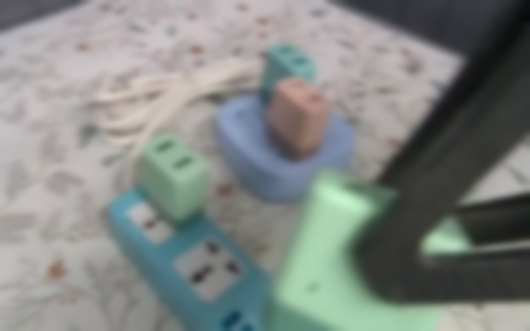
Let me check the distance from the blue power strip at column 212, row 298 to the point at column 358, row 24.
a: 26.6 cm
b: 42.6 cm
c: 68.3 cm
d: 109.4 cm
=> b: 42.6 cm
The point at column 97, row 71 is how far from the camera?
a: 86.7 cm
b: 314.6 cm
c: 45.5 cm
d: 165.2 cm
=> c: 45.5 cm
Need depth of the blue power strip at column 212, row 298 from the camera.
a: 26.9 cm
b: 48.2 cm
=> a: 26.9 cm
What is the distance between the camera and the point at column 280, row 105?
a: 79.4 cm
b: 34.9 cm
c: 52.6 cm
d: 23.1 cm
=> b: 34.9 cm
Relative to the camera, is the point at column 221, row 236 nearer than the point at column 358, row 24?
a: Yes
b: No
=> a: Yes
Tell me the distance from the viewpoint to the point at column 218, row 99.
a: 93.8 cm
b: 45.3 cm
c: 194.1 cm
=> b: 45.3 cm
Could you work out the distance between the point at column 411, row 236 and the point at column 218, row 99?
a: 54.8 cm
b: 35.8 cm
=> b: 35.8 cm
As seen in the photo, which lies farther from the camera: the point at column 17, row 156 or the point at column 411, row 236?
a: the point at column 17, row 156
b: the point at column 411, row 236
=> a: the point at column 17, row 156
